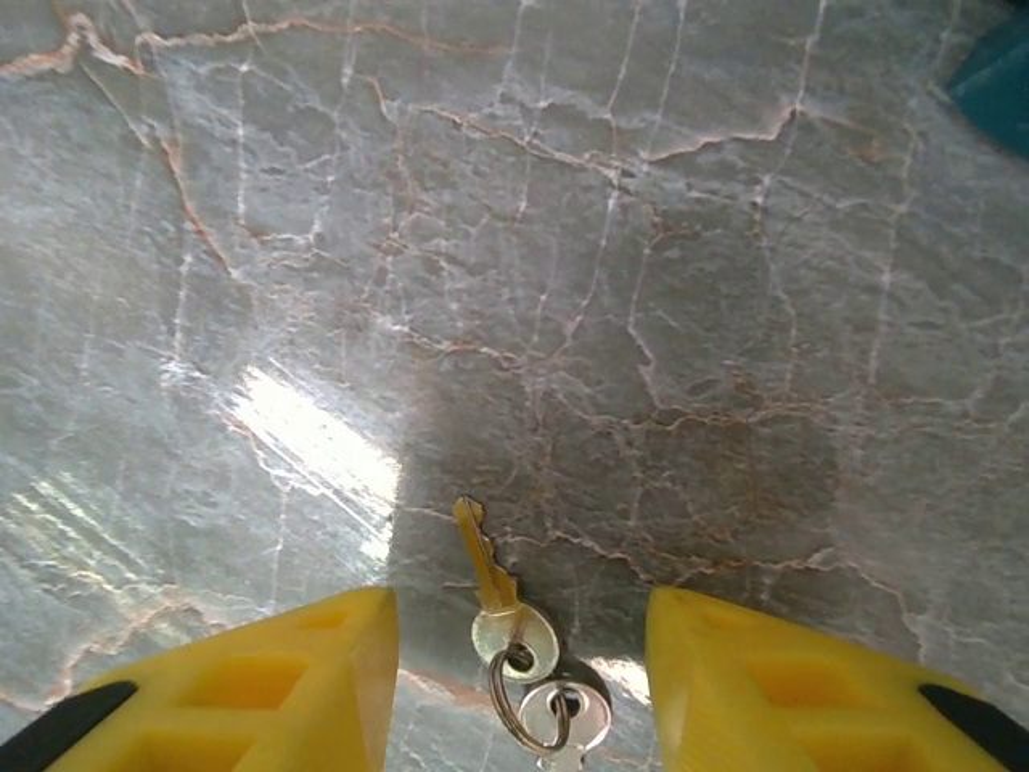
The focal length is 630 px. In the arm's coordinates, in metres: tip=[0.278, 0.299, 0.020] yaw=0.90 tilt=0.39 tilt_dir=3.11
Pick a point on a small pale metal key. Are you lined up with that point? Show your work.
Small pale metal key: at (505, 611)
Spot straight below the gripper: (527, 608)
Offset right in the picture: about -0.003 m
Offset up in the picture: about -0.001 m
Picture right, in the arm's axes = (cos(yaw), sin(yaw)) = (cos(0.90), sin(0.90)) = (0.622, 0.783)
Picture up, in the arm's axes = (-sin(yaw), cos(yaw)) = (-0.783, 0.622)
Move = offset right * picture right + offset up * picture up = -0.003 * (0.622, 0.783) + (-0.001) * (-0.783, 0.622) = (-0.001, -0.003) m
Target = tip + move = (0.278, 0.299) + (-0.001, -0.003) = (0.277, 0.296) m
Distance to move = sqrt((-0.001)^2 + (-0.003)^2) = 0.003 m
Lined up (within 0.02 m)? 0.003 < 0.02, so yes
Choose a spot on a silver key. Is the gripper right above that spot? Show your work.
Silver key: at (587, 706)
Spot straight below the gripper: (527, 608)
Offset right in the picture: about 0.009 m
Offset up in the picture: about -0.017 m
Picture right, in the arm's axes = (cos(yaw), sin(yaw)) = (cos(0.90), sin(0.90)) = (0.622, 0.783)
Picture up, in the arm's axes = (-sin(yaw), cos(yaw)) = (-0.783, 0.622)
Move = offset right * picture right + offset up * picture up = 0.009 * (0.622, 0.783) + (-0.017) * (-0.783, 0.622) = (0.019, -0.004) m
Target = tip + move = (0.278, 0.299) + (0.019, -0.004) = (0.297, 0.295) m
Distance to move = sqrt(0.019^2 + (-0.004)^2) = 0.019 m
Lined up (within 0.02 m)? 0.019 < 0.02, so yes
